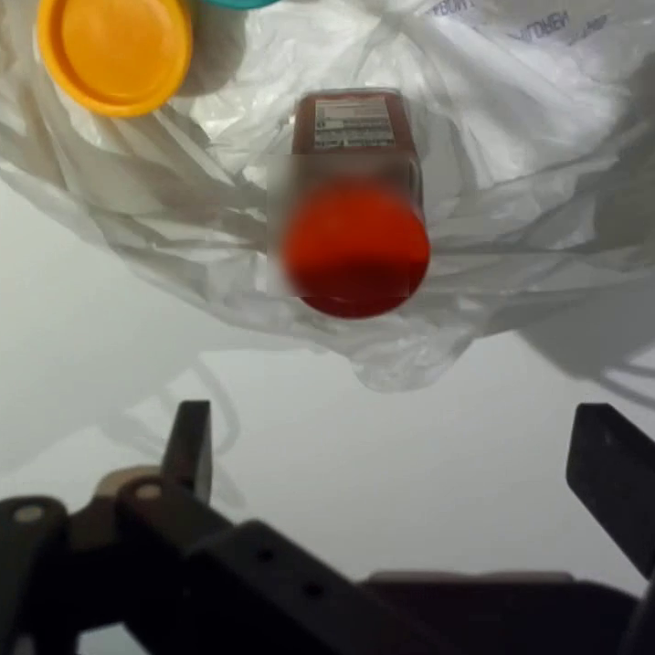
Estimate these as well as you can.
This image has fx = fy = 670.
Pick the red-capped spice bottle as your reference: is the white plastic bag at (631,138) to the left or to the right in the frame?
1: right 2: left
1: right
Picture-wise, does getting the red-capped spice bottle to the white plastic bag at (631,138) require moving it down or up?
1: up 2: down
1: up
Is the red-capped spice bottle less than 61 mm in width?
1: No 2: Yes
2: Yes
